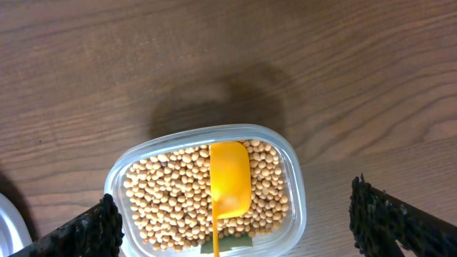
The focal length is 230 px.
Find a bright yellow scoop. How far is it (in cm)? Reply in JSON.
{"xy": [229, 163], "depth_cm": 19.1}
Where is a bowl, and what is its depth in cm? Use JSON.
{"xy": [272, 245], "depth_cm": 20.2}
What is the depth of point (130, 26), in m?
0.233
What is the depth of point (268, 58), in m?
0.236
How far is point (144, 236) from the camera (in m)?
0.208
